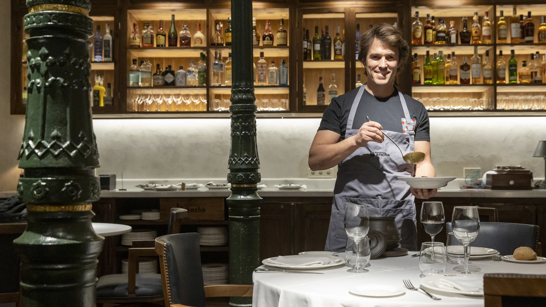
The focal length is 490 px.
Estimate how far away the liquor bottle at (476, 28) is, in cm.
444.1
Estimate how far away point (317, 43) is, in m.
4.53
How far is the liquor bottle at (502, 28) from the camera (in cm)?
440.6
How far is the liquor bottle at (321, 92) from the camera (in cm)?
450.4
